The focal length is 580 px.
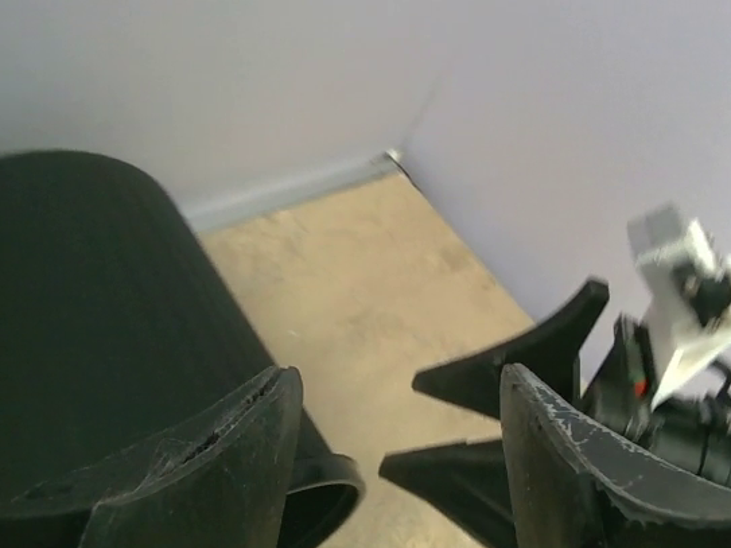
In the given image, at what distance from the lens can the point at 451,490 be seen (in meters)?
0.264

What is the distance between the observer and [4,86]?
396 millimetres

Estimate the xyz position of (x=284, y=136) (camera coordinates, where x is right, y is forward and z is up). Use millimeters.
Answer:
(-86, 645, 149)

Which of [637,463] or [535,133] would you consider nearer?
[637,463]

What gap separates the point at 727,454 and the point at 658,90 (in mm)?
449

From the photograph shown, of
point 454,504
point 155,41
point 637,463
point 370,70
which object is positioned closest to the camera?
point 637,463

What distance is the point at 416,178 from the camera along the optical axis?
85.3cm

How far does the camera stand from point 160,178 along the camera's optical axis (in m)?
0.568

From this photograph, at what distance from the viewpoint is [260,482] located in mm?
113

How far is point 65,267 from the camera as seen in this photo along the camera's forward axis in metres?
0.331

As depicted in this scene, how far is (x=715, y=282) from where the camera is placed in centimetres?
20.4

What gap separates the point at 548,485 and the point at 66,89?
44.1cm

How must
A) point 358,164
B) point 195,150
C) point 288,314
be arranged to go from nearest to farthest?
point 195,150
point 288,314
point 358,164

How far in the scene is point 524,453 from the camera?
0.109 m

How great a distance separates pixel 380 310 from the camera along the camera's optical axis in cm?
65.4

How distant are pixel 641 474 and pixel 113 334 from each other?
0.296m

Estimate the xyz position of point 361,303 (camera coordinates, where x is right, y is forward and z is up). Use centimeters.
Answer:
(-0.2, 65.2, -3.3)

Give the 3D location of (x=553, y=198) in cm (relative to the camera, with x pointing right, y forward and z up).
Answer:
(23.4, 69.7, 9.3)

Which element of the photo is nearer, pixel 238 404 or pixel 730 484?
pixel 238 404

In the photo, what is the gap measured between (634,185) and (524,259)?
184 mm

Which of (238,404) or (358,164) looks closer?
(238,404)

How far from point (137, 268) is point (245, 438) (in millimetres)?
271

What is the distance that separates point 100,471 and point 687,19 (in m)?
0.624
